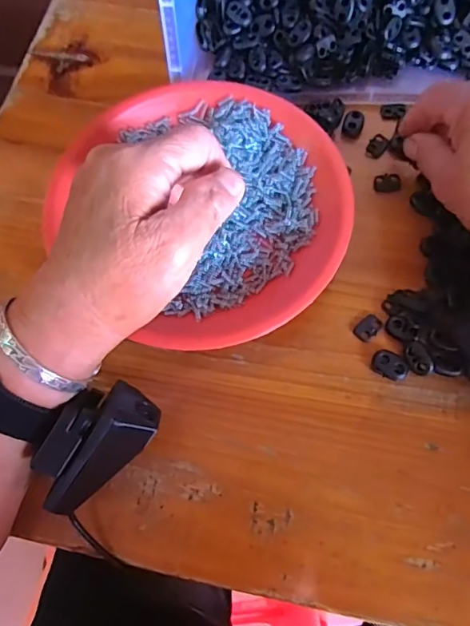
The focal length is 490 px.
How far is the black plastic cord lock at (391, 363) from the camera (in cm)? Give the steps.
Endpoints: (372, 358), (408, 373)
True size ≈ 2.4 cm
Apparent size = sqrt((408 - 372)^2 + (373 - 358)^2) = 39 px
Depth = focal length * true size / apparent size = 490 * 2.4 / 39 = 30.2 cm
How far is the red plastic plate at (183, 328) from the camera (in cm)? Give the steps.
Endpoints: (42, 214), (354, 214)
True size ≈ 20.8 cm
Apparent size = 354 - 42 = 312 px
Depth = focal length * true size / apparent size = 490 * 20.8 / 312 = 32.7 cm
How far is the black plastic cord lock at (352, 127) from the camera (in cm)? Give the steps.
Endpoints: (353, 110), (353, 140)
True size ≈ 2.2 cm
Apparent size = 140 - 110 = 30 px
Depth = focal length * true size / apparent size = 490 * 2.2 / 30 = 35.9 cm
